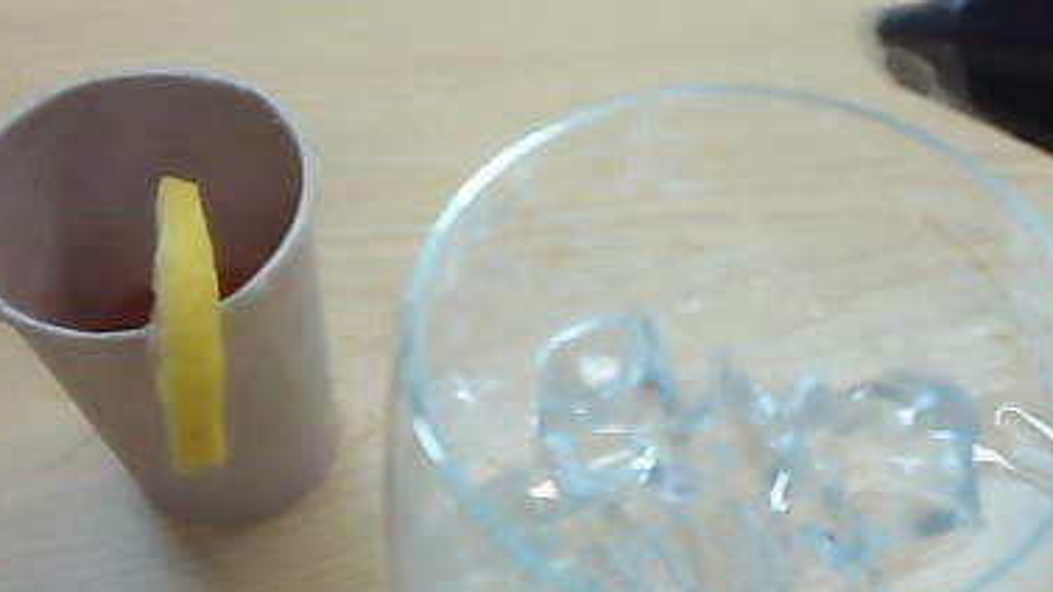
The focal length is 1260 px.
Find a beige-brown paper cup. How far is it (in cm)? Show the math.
Location: (51, 216)
Opposite edges: (118, 76), (156, 507)
Size in pixels = sqrt((156 - 118)**2 + (507 - 76)**2) = 433 px
True size ~ 10.5 cm
Distance = focal length * true size / size in pixels = 1260 * 10.5 / 433 = 30.6 cm
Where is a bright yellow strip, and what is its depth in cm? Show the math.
Location: (185, 291)
Opposite edges: (175, 176), (197, 471)
Size in pixels = sqrt((197 - 175)**2 + (471 - 176)**2) = 296 px
True size ~ 5.5 cm
Distance = focal length * true size / size in pixels = 1260 * 5.5 / 296 = 23.4 cm
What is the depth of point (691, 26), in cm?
44.5
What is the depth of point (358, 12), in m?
0.441
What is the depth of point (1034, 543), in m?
0.331
